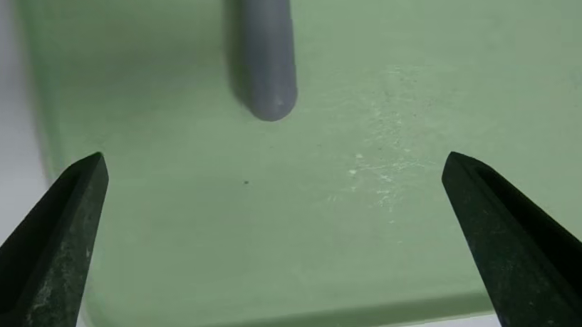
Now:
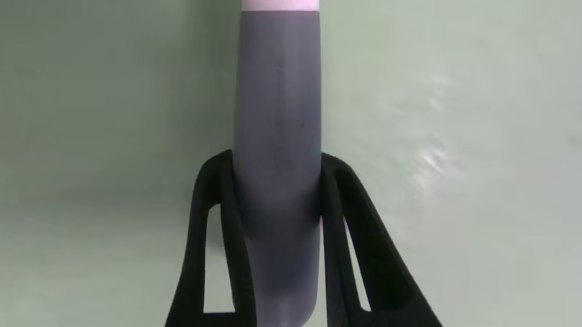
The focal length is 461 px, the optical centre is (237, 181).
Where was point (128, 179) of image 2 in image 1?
[195, 71]
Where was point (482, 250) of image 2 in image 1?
[436, 137]
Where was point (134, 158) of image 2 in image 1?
[200, 56]
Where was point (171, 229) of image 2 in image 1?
[221, 110]
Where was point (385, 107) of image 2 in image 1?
[365, 26]
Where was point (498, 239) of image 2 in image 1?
[447, 129]
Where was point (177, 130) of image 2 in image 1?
[230, 37]
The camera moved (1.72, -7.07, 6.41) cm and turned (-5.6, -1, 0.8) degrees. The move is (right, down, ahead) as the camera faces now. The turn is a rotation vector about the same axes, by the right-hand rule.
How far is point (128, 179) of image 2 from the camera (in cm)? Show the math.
In image 1: (195, 71)
Lens distortion: small
Without the rotation = (195, 71) rotated by (5.6, 1, -0.8) degrees = (200, 23)
Parallax in y = 23 - 179 = -156 px
Pixels from centre = 23 - 181 = -158 px
Depth = (focal length × move down - pixels from centre × move ahead) / parallax = (461 × (-7.07) - (-158) × 6.41) / (-156) = (-3259.27 - (-1012.78)) / (-156) = -2246.49 / (-156) = 14.4 cm
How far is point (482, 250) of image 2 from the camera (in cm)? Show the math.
In image 1: (436, 137)
Lens distortion: small
Without the rotation = (436, 137) rotated by (5.6, 1, -0.8) degrees = (448, 88)
Parallax in y = 88 - 250 = -162 px
Pixels from centre = 88 - 181 = -93 px
Depth = (focal length × move down - pixels from centre × move ahead) / parallax = (461 × (-7.07) - (-93) × 6.41) / (-162) = (-3259.27 - (-596.13)) / (-162) = -2663.14 / (-162) = 16.4 cm
